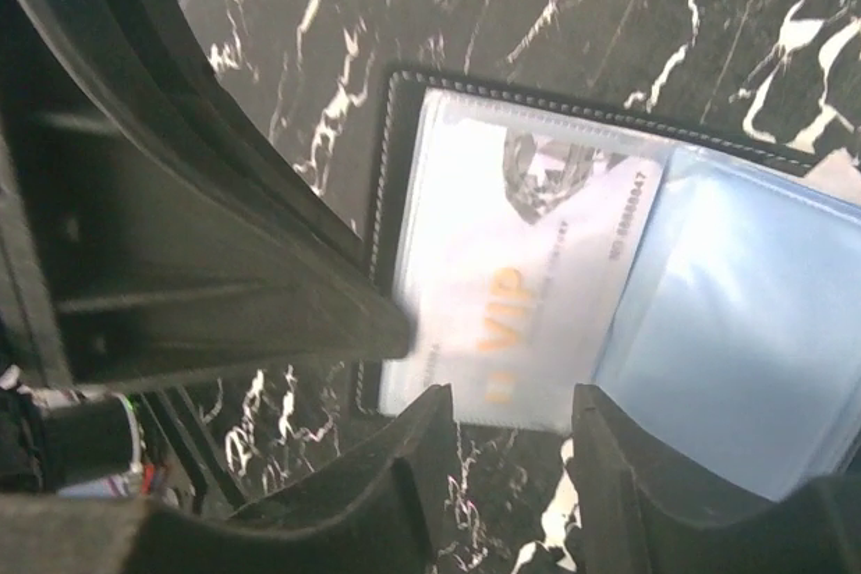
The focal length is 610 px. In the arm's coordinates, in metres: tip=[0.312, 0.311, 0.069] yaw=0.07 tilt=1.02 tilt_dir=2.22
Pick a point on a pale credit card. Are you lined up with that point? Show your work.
Pale credit card: at (518, 291)
Where the gripper would land if lowered vertically: (603, 373)
Offset right in the picture ≈ -0.012 m
Offset up in the picture ≈ 0.025 m
Picture right, in the arm's axes = (cos(yaw), sin(yaw)) = (cos(0.07), sin(0.07)) = (0.998, 0.070)
Picture up, in the arm's axes = (-sin(yaw), cos(yaw)) = (-0.070, 0.998)
Move = offset right × picture right + offset up × picture up = -0.012 × (0.998, 0.070) + 0.025 × (-0.070, 0.998) = (-0.014, 0.024) m
Goal = tip + move = (0.312, 0.311) + (-0.014, 0.024) = (0.298, 0.335) m
Length of the move = √((-0.014)² + 0.024²) = 0.028 m
Lined up (within 0.02 m)? 0.028 ≥ 0.02, so no
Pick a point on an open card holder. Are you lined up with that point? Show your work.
Open card holder: at (792, 340)
Where the gripper would land if lowered vertically: (603, 373)
Offset right in the picture ≈ 0.054 m
Offset up in the picture ≈ 0.013 m
Picture right, in the arm's axes = (cos(yaw), sin(yaw)) = (cos(0.07), sin(0.07)) = (0.998, 0.070)
Picture up, in the arm's axes = (-sin(yaw), cos(yaw)) = (-0.070, 0.998)
Move = offset right × picture right + offset up × picture up = 0.054 × (0.998, 0.070) + 0.013 × (-0.070, 0.998) = (0.053, 0.017) m
Goal = tip + move = (0.312, 0.311) + (0.053, 0.017) = (0.365, 0.328) m
Length of the move = √(0.053² + 0.017²) = 0.056 m
Lined up (within 0.02 m)? 0.056 ≥ 0.02, so no
